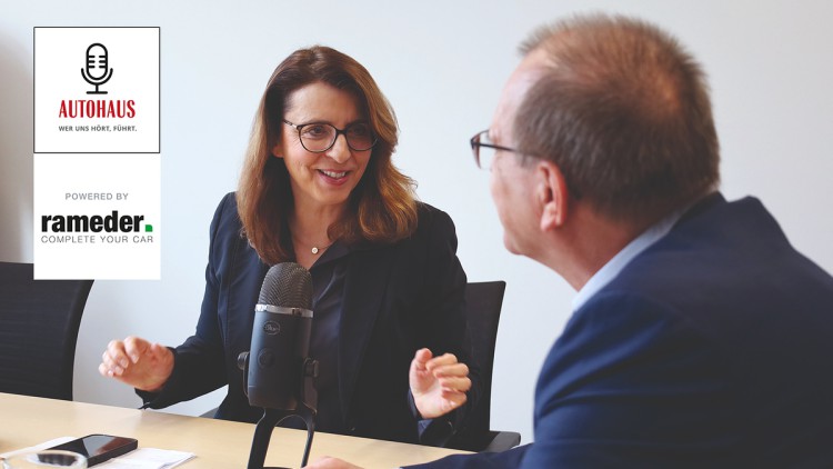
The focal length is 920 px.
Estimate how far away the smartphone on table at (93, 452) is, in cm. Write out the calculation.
Edges: (49, 449), (137, 441)
Real size ~ 17.2 cm
Apparent size = sqrt((137 - 49)**2 + (449 - 441)**2) = 88 px
Depth = focal length * real size / apparent size = 920 * 17.2 / 88 = 179.8 cm
